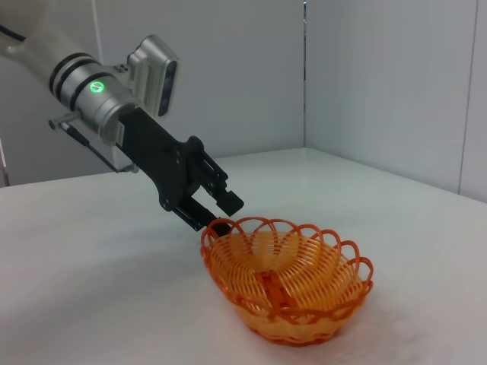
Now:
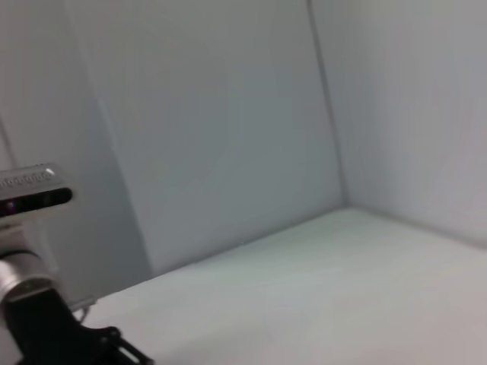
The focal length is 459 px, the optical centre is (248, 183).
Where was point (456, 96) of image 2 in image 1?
[420, 52]
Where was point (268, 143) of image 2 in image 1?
[242, 74]
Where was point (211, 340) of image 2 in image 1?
[169, 216]
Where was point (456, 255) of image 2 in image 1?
[391, 188]
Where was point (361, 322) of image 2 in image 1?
[306, 217]
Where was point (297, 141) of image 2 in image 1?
[267, 79]
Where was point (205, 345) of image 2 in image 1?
[163, 218]
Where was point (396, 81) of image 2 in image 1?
[370, 35]
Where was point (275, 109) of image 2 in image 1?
[254, 43]
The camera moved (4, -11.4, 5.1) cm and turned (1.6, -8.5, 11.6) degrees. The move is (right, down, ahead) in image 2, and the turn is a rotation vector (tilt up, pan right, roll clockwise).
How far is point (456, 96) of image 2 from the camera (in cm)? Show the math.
Match in image 1: (420, 52)
Lens distortion: small
With the camera's turn undone = (420, 52) rotated by (-1.6, 8.5, -11.6) degrees = (469, 17)
Parallax in y = 17 - 96 = -79 px
Pixels from centre = 17 - 183 = -166 px
Depth = (focal length * move down - pixels from centre * move ahead) / parallax = (459 * (-11.4) - (-166) * 5.1) / (-79) = (-5232.6 - (-846.6)) / (-79) = -4386 / (-79) = 55.5 cm
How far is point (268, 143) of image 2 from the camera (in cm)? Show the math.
Match in image 1: (242, 74)
Lens distortion: small
With the camera's turn undone = (242, 74) rotated by (-1.6, 8.5, -11.6) degrees = (289, 83)
Parallax in y = 83 - 143 = -60 px
Pixels from centre = 83 - 183 = -100 px
Depth = (focal length * move down - pixels from centre * move ahead) / parallax = (459 * (-11.4) - (-100) * 5.1) / (-60) = (-5232.6 - (-510)) / (-60) = -4722.6 / (-60) = 78.7 cm
